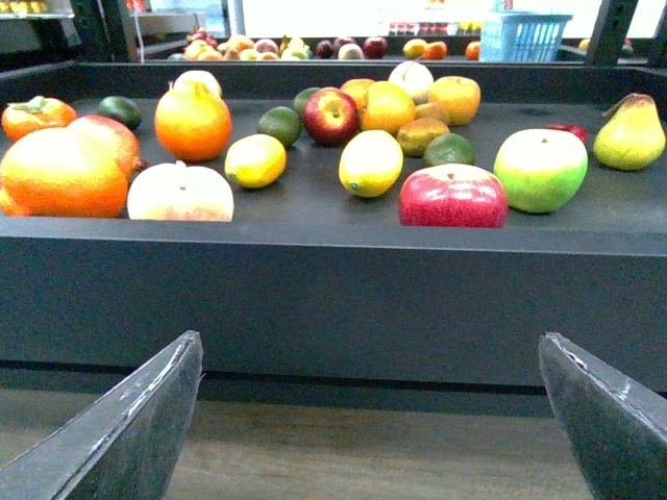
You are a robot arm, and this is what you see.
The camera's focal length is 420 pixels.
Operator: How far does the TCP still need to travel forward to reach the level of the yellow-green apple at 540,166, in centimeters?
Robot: 29 cm
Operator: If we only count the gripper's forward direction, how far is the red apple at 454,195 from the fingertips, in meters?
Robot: 0.20 m
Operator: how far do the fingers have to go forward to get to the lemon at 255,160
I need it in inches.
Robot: 14 in
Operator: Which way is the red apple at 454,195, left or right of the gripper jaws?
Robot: Right
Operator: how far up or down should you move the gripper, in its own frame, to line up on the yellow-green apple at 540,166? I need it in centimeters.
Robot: Down: 5 cm
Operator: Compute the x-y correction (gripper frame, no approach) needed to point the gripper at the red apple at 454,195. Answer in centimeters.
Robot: Right: 8 cm / down: 4 cm
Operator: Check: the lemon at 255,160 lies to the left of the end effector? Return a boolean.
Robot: True
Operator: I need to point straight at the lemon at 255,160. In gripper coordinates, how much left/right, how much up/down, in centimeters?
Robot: Left: 9 cm / down: 7 cm
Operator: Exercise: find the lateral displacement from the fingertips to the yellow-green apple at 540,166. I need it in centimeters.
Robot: Right: 18 cm
